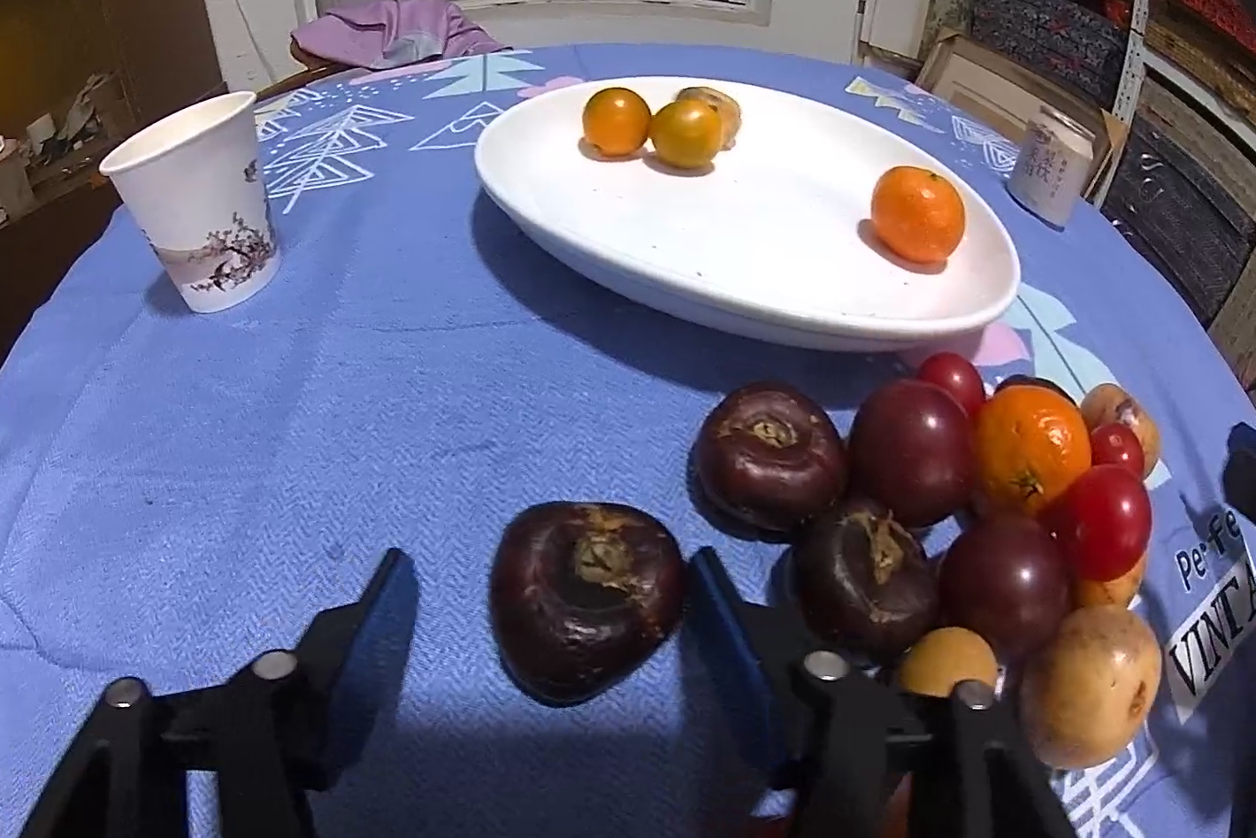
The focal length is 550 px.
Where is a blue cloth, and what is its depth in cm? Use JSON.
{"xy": [248, 462], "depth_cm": 15.1}
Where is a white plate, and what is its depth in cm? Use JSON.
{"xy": [743, 258], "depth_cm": 20.2}
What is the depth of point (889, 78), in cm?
47.1
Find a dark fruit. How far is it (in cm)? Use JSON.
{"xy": [588, 599], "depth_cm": 10.1}
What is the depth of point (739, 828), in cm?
8.7
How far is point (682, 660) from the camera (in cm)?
11.4
